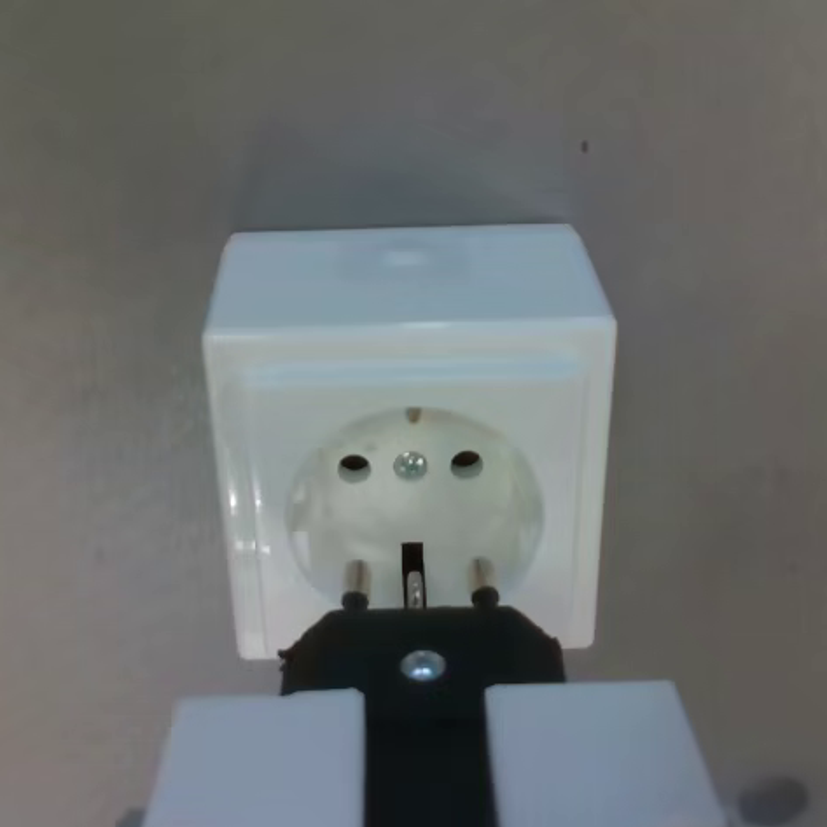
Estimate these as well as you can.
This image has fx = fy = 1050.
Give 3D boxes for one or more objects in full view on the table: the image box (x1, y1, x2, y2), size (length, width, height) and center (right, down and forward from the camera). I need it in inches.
- white power socket: [203, 226, 615, 659], [2.3, 2.3, 2.0], [-0.1, 0.1, 7.3] in

